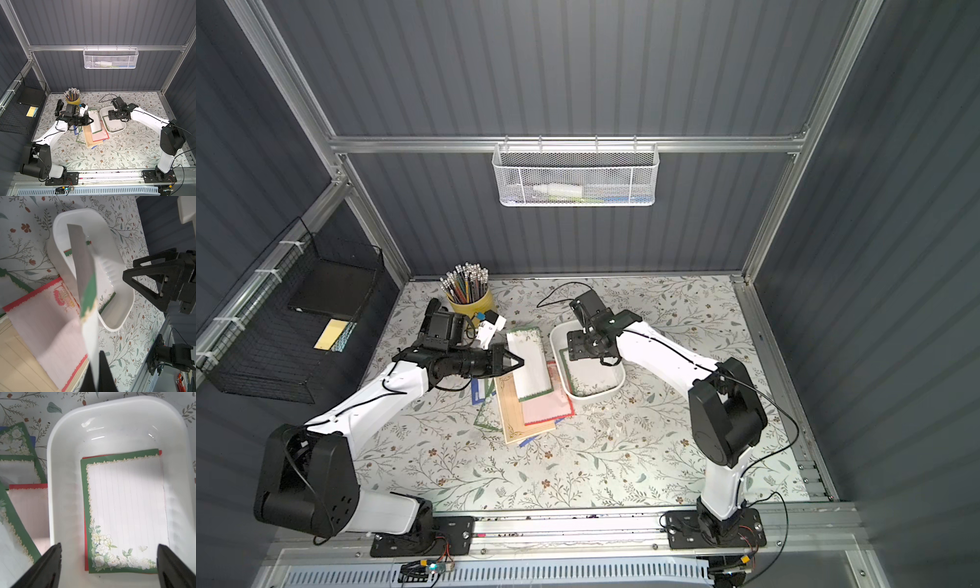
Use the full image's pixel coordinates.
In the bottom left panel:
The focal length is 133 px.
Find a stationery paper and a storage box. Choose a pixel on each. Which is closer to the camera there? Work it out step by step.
Stationery paper: pixel (125, 507), depth ≈ 20.5 cm
Storage box: pixel (53, 491), depth ≈ 16.7 cm
Compare the depths: 16.7 < 20.5
Closer to the camera: storage box
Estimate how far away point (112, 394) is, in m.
0.224
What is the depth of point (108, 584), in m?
0.203
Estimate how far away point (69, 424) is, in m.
0.175
